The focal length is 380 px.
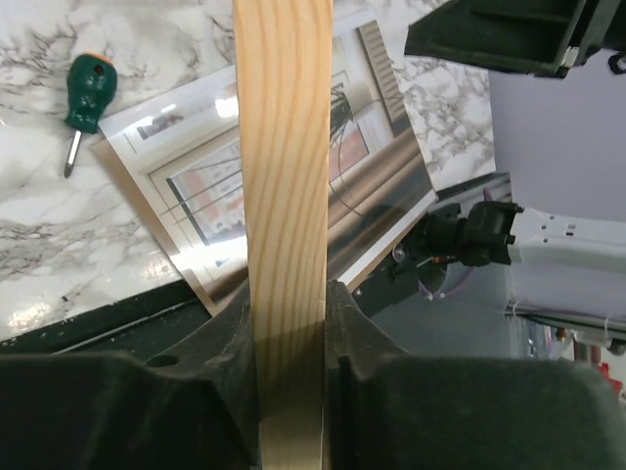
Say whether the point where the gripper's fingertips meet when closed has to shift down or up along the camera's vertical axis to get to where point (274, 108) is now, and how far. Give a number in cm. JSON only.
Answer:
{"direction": "up", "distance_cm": 4.6}

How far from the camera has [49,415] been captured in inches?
1.18

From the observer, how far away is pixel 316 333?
10.2 cm

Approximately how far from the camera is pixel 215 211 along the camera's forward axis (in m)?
0.390

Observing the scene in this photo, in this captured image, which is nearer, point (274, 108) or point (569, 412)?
point (569, 412)

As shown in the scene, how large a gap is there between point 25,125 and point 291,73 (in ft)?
1.013

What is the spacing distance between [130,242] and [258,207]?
0.982 feet

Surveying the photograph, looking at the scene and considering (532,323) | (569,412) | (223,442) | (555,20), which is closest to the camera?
(569,412)

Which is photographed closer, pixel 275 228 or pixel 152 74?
pixel 275 228

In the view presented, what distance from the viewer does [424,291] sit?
64.0 centimetres

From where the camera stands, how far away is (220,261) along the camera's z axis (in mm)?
397

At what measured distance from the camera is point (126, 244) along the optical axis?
343mm

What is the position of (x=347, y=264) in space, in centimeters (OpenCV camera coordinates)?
(4.3, 3.4, 51.4)

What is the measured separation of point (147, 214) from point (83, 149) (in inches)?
2.89

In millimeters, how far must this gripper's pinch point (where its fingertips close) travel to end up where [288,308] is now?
51

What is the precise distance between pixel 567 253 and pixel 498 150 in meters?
0.387

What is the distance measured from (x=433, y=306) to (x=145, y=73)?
0.547 metres

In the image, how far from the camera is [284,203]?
0.089 meters

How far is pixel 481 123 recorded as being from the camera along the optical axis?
0.739m

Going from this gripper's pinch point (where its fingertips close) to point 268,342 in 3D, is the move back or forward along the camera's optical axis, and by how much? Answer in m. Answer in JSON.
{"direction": "back", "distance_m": 0.048}

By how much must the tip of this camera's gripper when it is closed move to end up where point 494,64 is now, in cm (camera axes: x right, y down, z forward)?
(10.7, -11.7, 6.4)

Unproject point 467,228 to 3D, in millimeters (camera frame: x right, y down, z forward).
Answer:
(216, -16, 544)

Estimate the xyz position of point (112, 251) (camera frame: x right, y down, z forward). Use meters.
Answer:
(-0.179, 0.010, 0.336)

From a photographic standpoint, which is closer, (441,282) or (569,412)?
(569,412)

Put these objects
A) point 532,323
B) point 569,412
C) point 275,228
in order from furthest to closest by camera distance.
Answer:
point 532,323 → point 275,228 → point 569,412

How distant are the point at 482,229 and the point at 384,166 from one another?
0.527 feet

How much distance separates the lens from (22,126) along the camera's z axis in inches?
11.41
